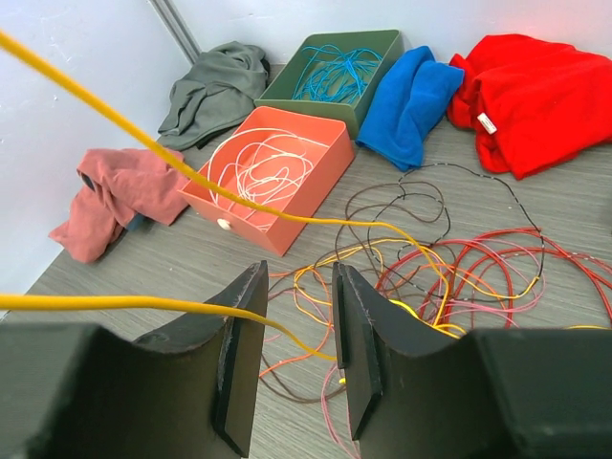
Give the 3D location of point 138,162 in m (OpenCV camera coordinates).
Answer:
(-0.290, -0.115, 0.638)

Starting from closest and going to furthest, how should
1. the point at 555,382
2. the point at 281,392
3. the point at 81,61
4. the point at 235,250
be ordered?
1. the point at 555,382
2. the point at 281,392
3. the point at 235,250
4. the point at 81,61

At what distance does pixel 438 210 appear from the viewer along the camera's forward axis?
454 mm

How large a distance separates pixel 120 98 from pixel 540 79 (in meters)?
0.745

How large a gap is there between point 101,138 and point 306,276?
562 millimetres

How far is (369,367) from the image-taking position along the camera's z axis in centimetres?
7.2

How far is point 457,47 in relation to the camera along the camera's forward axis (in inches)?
22.76

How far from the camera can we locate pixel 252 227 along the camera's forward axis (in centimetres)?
45.5

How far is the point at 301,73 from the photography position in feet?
2.254

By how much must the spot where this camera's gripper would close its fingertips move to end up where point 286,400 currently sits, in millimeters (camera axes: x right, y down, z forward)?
(-19, 160, 238)

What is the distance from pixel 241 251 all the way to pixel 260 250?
1.19 inches

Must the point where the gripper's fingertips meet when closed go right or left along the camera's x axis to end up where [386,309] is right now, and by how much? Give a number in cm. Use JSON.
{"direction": "right", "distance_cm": 2.3}

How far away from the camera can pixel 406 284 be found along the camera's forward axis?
1.351ft

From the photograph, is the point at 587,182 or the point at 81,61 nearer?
the point at 587,182

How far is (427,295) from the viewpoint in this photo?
15.63 inches

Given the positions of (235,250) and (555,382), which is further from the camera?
(235,250)

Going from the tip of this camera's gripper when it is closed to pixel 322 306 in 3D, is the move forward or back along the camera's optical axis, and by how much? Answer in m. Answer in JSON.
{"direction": "forward", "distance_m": 0.285}

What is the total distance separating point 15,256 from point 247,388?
778 millimetres

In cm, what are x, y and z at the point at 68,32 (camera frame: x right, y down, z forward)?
(-42.8, -35.3, 66.4)

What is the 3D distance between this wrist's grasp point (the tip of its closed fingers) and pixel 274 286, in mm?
330

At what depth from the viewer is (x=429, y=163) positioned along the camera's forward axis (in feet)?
1.634

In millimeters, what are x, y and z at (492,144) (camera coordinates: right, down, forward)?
(226, -103, 453)

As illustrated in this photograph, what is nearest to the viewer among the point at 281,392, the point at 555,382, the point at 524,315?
the point at 555,382

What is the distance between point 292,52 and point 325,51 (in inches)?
3.80

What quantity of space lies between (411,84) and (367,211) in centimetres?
19.6

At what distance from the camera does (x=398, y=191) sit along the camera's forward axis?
1.610 ft
